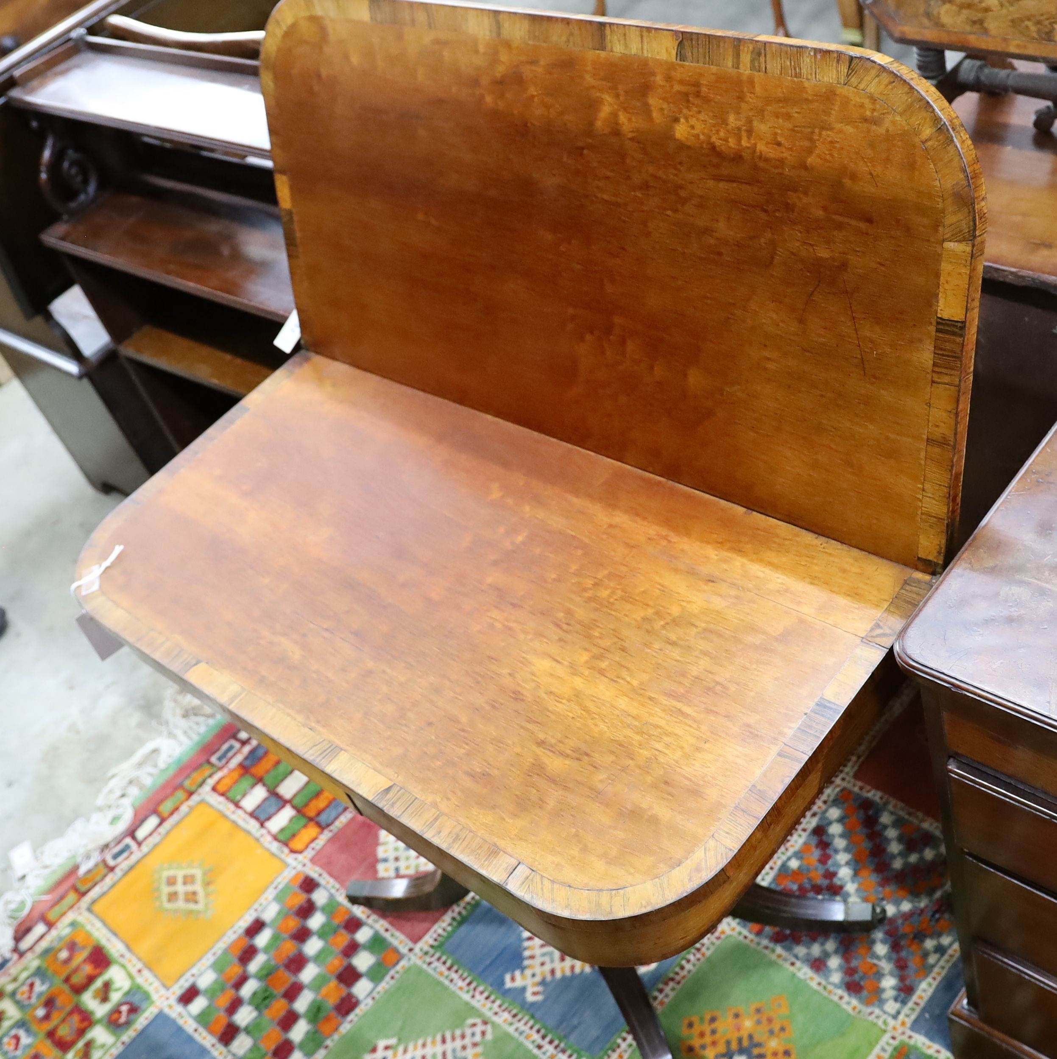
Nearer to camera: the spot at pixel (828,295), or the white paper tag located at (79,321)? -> Should be the spot at pixel (828,295).
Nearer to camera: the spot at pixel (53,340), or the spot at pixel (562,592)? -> Should be the spot at pixel (562,592).
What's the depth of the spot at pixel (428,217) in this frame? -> Roughly 149 cm.
